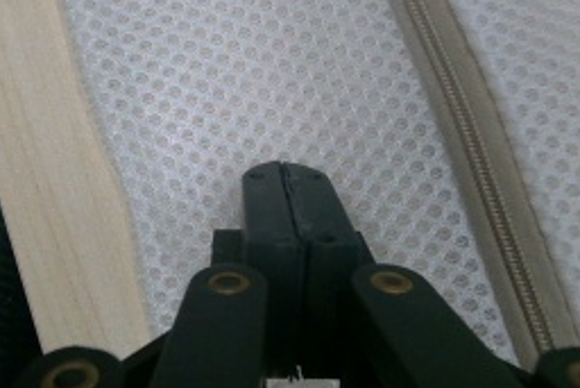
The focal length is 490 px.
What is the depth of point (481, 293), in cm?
10.6
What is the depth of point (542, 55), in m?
0.110
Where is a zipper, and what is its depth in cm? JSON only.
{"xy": [513, 248], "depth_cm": 10.5}
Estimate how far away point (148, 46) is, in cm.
12.1
